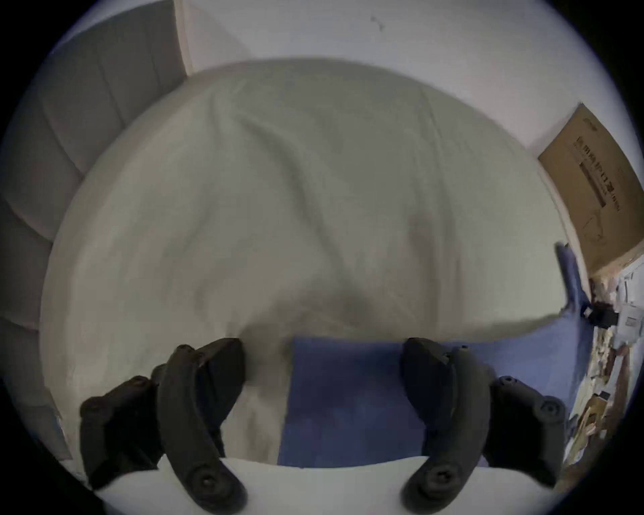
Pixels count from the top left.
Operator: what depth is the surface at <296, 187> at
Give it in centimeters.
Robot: 13.6 cm
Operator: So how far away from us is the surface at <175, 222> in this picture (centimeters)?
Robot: 11.7 cm
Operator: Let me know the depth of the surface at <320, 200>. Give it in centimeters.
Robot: 13.4 cm
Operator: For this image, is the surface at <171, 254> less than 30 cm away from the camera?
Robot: yes
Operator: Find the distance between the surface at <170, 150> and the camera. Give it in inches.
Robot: 5.9 in
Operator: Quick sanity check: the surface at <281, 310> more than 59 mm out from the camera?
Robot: yes
